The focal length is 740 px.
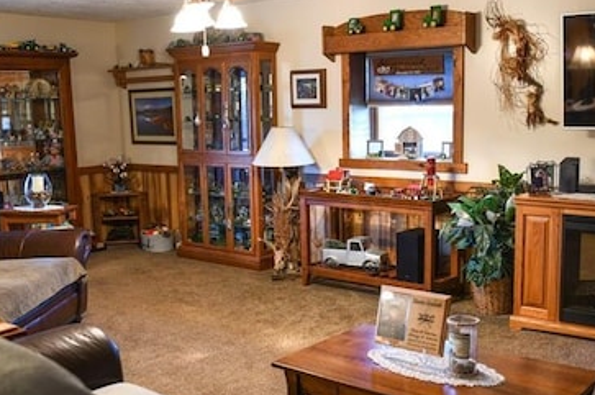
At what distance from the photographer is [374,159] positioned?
19.3 feet

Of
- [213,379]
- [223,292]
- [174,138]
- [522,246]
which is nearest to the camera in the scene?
[213,379]

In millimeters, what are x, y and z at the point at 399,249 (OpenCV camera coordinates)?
(725, 374, 5260)

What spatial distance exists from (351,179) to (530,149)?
59.0 inches

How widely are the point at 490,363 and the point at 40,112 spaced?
228 inches

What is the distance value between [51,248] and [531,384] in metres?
3.37

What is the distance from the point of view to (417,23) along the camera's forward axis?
5430 mm

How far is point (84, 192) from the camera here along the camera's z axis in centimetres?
768

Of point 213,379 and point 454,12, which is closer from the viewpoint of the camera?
point 213,379

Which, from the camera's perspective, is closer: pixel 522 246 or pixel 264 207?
pixel 522 246

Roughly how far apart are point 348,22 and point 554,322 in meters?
2.82

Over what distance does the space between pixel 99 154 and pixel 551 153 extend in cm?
479

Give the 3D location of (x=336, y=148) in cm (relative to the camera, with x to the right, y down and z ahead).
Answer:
(33, -40, 614)

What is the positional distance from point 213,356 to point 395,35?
109 inches

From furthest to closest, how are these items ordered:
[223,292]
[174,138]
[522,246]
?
[174,138], [223,292], [522,246]

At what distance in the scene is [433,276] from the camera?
5170mm

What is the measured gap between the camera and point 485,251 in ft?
15.5

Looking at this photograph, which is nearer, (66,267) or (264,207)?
(66,267)

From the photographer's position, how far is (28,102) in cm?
721

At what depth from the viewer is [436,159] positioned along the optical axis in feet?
18.2

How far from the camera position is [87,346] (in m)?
2.60

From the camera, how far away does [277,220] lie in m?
6.21

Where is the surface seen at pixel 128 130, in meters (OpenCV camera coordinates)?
(-1.76, -0.70, 7.96)
